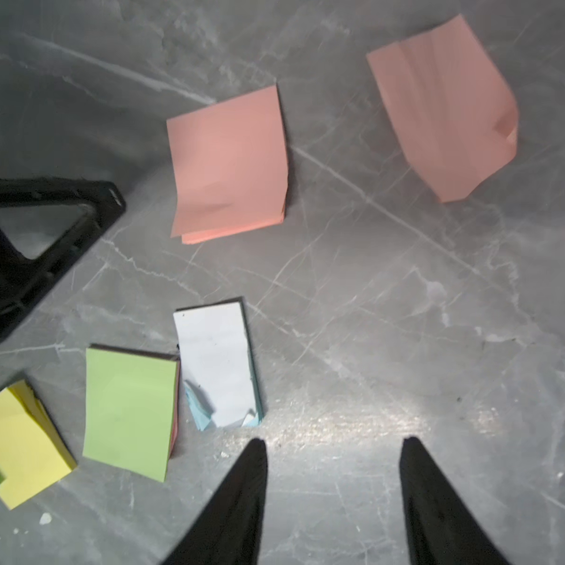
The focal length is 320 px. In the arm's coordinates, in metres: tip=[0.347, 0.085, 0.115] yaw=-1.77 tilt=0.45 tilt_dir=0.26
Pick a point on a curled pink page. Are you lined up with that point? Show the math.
Curled pink page: pixel (447, 95)
Where the gripper would land: (361, 353)
Error right in the image ≈ 0.044 m
Error up in the image ≈ 0.139 m
Image right, in the arm's axes = (cos(yaw), sin(yaw)) = (cos(-1.77), sin(-1.77)) = (-0.198, -0.980)
Image up, in the arm's axes = (-sin(yaw), cos(yaw)) = (0.980, -0.198)
Move = error right × image right + error up × image up = 0.044 × (-0.198, -0.980) + 0.139 × (0.980, -0.198) = (0.128, -0.071) m
Target = tip + move = (0.347, 0.085) + (0.128, -0.071) = (0.475, 0.014) m
Length of the move = √(0.128² + (-0.071)²) = 0.146 m
Lined up (within 0.02 m)? 0.146 ≥ 0.02, so no
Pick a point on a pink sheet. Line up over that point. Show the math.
Pink sheet: pixel (227, 140)
Where the gripper would land: (361, 353)
Error right in the image ≈ -0.085 m
Error up in the image ≈ 0.123 m
Image right, in the arm's axes = (cos(yaw), sin(yaw)) = (cos(-1.77), sin(-1.77)) = (-0.198, -0.980)
Image up, in the arm's axes = (-sin(yaw), cos(yaw)) = (0.980, -0.198)
Move = error right × image right + error up × image up = -0.085 × (-0.198, -0.980) + 0.123 × (0.980, -0.198) = (0.137, 0.059) m
Target = tip + move = (0.347, 0.085) + (0.137, 0.059) = (0.484, 0.144) m
Length of the move = √(0.137² + 0.059²) = 0.149 m
Lined up before moving (within 0.02 m)? 0.149 ≥ 0.02, so no
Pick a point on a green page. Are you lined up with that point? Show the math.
Green page: pixel (133, 383)
Where the gripper would land: (361, 353)
Error right in the image ≈ -0.165 m
Error up in the image ≈ -0.032 m
Image right, in the arm's axes = (cos(yaw), sin(yaw)) = (cos(-1.77), sin(-1.77)) = (-0.198, -0.980)
Image up, in the arm's axes = (-sin(yaw), cos(yaw)) = (0.980, -0.198)
Move = error right × image right + error up × image up = -0.165 × (-0.198, -0.980) + (-0.032) × (0.980, -0.198) = (0.001, 0.168) m
Target = tip + move = (0.347, 0.085) + (0.001, 0.168) = (0.348, 0.253) m
Length of the move = √(0.001² + 0.168²) = 0.168 m
Lined up (within 0.02 m)? 0.168 ≥ 0.02, so no
